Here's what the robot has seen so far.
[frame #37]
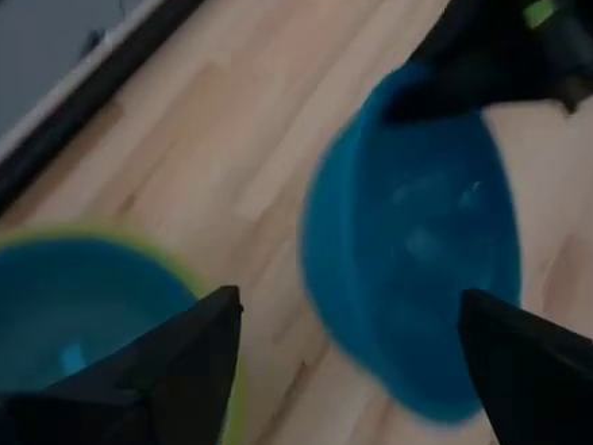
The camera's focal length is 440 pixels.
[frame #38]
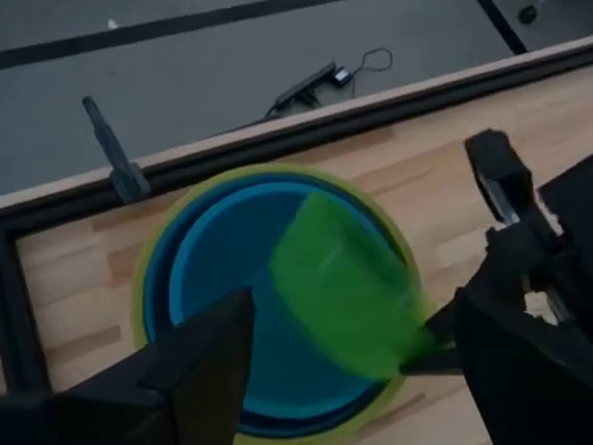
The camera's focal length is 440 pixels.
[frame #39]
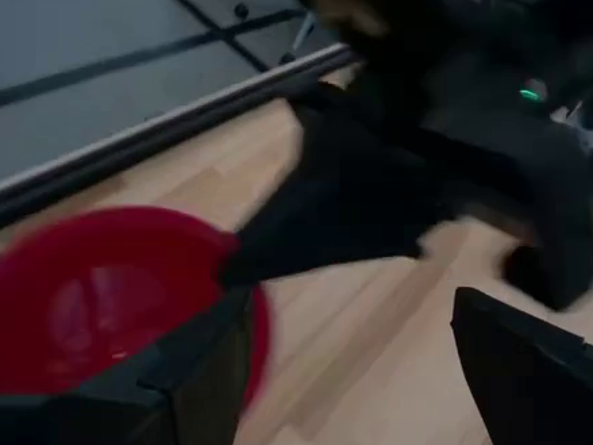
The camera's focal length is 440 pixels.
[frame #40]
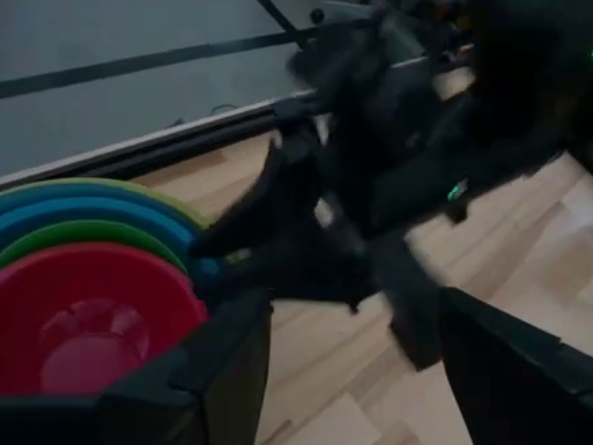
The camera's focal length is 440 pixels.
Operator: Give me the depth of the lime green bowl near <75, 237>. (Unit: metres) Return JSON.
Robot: {"result_m": 0.27}
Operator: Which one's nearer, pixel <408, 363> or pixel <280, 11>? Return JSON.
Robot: {"result": "pixel <408, 363>"}
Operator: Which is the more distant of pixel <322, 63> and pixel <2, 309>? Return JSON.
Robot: {"result": "pixel <2, 309>"}
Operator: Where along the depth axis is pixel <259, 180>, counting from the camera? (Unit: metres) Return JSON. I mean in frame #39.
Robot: {"result_m": 0.45}
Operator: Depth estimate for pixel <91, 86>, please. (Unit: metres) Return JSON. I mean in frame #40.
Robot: {"result_m": 1.63}
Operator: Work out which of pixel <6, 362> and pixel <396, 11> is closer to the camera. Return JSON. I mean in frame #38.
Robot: {"result": "pixel <6, 362>"}
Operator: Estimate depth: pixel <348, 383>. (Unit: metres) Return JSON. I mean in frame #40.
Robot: {"result_m": 0.35}
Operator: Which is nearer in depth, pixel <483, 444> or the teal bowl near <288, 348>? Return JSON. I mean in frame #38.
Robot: {"result": "teal bowl near <288, 348>"}
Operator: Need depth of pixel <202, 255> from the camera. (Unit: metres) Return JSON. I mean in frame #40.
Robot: {"result_m": 0.24}
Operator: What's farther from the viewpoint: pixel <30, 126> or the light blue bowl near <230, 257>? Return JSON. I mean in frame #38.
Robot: {"result": "pixel <30, 126>"}
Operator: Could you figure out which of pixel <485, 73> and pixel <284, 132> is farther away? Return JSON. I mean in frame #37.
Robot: {"result": "pixel <284, 132>"}
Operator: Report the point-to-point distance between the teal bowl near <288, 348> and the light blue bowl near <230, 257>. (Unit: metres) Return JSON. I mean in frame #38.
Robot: {"result_m": 0.07}
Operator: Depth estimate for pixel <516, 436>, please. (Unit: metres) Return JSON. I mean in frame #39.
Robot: {"result_m": 0.08}
